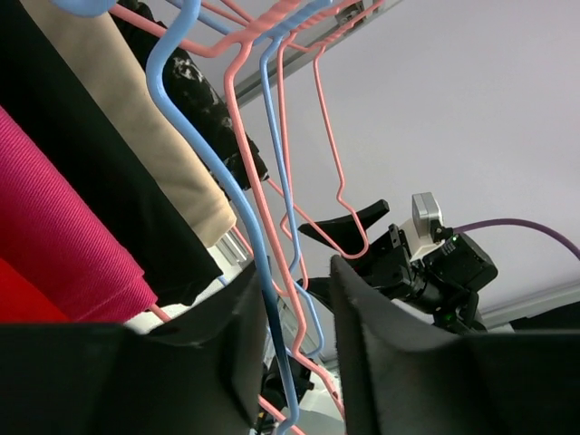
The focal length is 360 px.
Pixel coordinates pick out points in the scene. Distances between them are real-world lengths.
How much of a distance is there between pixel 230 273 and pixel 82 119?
1.958 ft

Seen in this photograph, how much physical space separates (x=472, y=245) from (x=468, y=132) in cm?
30.0

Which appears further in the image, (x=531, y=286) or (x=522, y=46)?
(x=531, y=286)

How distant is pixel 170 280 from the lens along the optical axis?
0.260 m

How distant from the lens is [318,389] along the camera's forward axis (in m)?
0.590

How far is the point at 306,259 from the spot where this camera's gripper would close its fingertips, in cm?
71.8

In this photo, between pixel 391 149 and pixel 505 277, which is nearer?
pixel 391 149

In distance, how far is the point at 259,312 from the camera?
3.44 inches

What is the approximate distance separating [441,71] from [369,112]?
0.142 m

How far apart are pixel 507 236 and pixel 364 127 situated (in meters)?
0.393

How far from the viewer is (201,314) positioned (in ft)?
0.282

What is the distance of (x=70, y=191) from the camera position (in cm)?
19.2

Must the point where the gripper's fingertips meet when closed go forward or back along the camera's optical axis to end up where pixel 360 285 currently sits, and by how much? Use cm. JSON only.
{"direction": "back", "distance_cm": 4.2}

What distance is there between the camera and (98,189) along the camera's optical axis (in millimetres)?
235

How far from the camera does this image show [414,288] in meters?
0.433

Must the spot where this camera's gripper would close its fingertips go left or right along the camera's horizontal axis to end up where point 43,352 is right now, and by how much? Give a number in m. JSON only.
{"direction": "left", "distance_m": 0.025}

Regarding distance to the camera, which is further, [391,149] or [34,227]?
[391,149]

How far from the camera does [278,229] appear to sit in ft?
2.728

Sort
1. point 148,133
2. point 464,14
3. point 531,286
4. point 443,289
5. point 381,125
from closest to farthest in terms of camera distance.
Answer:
1. point 148,133
2. point 443,289
3. point 464,14
4. point 381,125
5. point 531,286

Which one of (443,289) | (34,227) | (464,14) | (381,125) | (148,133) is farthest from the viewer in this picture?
(381,125)

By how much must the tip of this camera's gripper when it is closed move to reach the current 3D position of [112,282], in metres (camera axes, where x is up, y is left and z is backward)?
(-0.016, 0.101, -0.045)

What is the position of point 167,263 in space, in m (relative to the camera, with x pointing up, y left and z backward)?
(-0.033, 0.092, -0.254)

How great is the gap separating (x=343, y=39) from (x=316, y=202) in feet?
1.075

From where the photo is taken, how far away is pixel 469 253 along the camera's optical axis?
441 millimetres

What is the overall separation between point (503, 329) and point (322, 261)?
0.456 metres

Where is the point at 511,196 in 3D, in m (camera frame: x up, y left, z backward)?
(0.044, -0.432, -0.698)

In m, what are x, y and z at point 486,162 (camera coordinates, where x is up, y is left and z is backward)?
(0.107, -0.369, -0.678)
